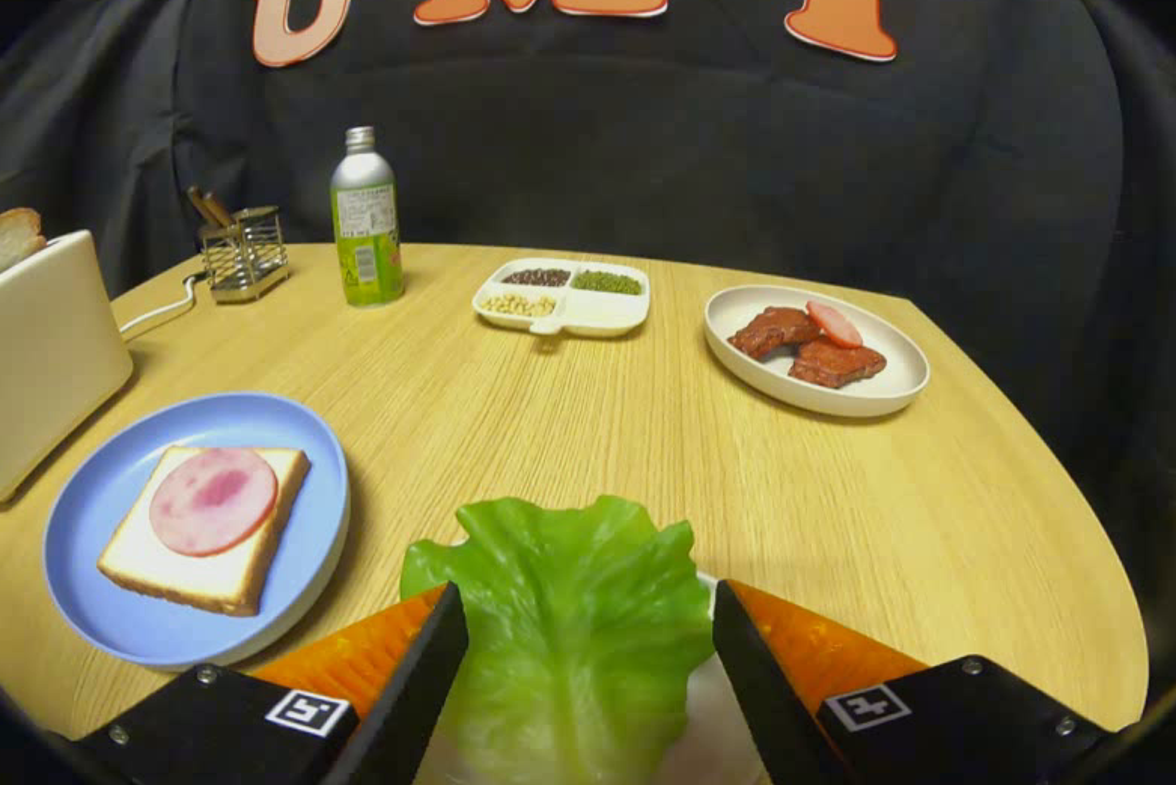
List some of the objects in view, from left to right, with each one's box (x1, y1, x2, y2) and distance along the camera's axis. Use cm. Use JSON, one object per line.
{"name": "pink ham slice", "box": [149, 449, 277, 556], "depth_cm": 18.4}
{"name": "metal wire basket", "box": [197, 206, 289, 303], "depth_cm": 42.6}
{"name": "green bottle", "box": [331, 127, 404, 307], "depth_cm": 37.2}
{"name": "white divided tray", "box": [471, 258, 652, 338], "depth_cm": 40.8}
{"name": "white plate", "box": [705, 285, 931, 417], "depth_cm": 34.8}
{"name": "brown meat piece", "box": [729, 306, 821, 360], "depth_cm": 37.2}
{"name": "brown meat piece", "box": [789, 338, 887, 389], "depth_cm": 34.4}

